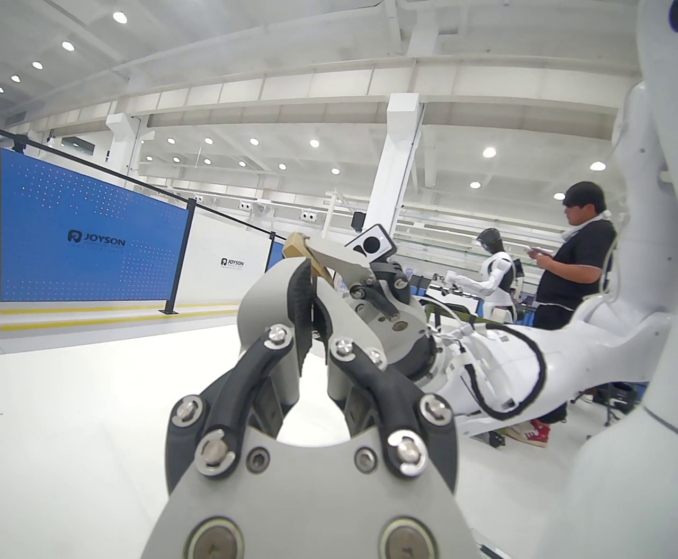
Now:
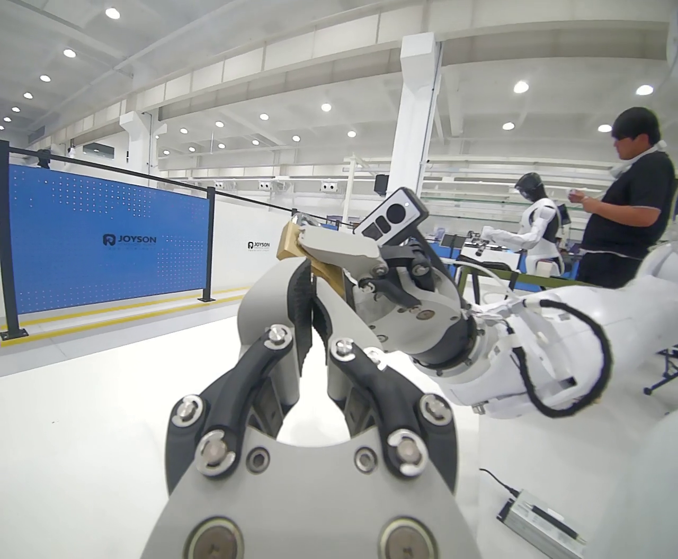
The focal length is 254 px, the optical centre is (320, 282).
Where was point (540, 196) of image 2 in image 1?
[498, 250]
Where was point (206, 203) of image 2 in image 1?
[185, 213]
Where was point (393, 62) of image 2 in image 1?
[380, 114]
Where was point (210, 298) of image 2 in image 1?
[172, 311]
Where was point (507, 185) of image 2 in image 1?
[470, 237]
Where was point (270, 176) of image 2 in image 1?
[253, 197]
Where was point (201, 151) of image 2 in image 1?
[186, 163]
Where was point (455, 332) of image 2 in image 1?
[421, 346]
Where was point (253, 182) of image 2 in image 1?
[234, 201]
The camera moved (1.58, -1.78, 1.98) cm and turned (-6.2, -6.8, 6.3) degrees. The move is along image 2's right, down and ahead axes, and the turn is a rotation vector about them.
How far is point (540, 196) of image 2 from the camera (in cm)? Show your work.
In image 1: (498, 250)
Lens distortion: too large to triangulate
Depth ≈ 191.8 cm
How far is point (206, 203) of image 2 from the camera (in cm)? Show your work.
In image 1: (185, 213)
Lens distortion: small
With the camera's turn undone = (185, 213) rotated by (6.2, 6.8, -6.3) degrees = (210, 201)
Shift in x = 210 − 206 = 4 px, too small to triangulate
Depth ≈ 209.7 cm
